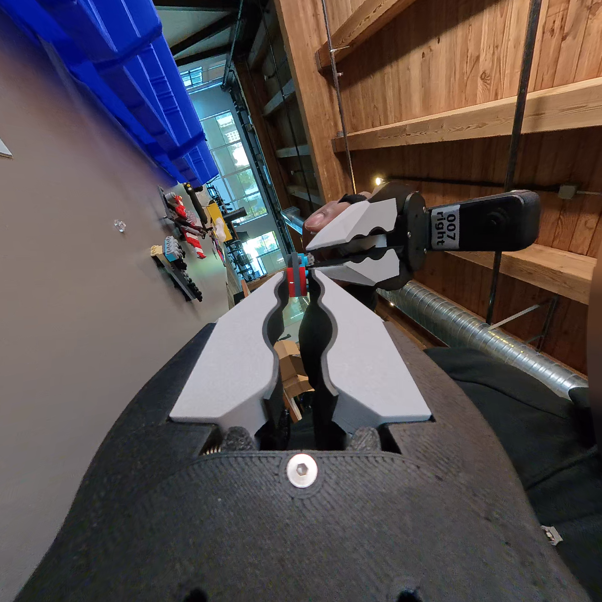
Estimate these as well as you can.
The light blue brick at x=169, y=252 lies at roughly 25.9 cm from the camera.
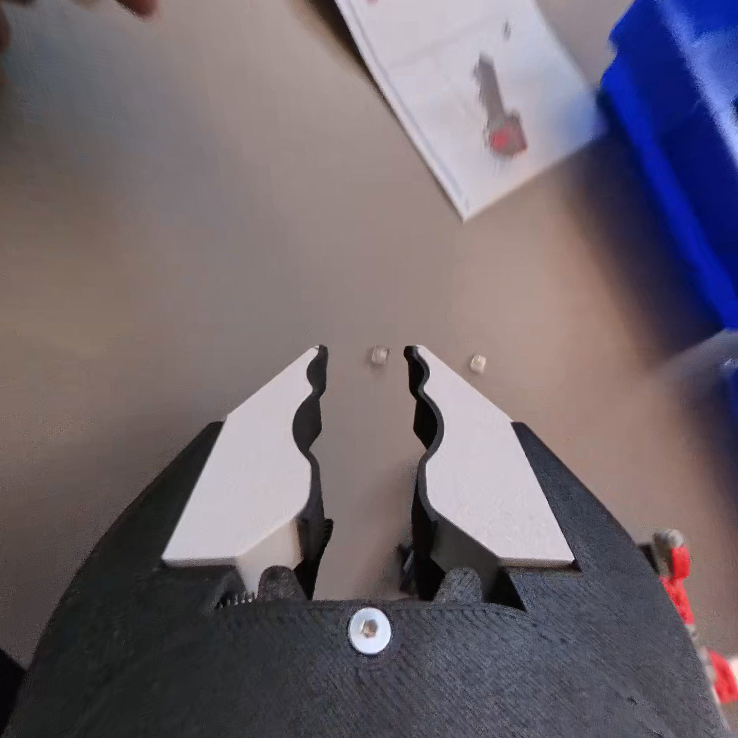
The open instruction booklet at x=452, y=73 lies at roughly 22.4 cm from the camera.
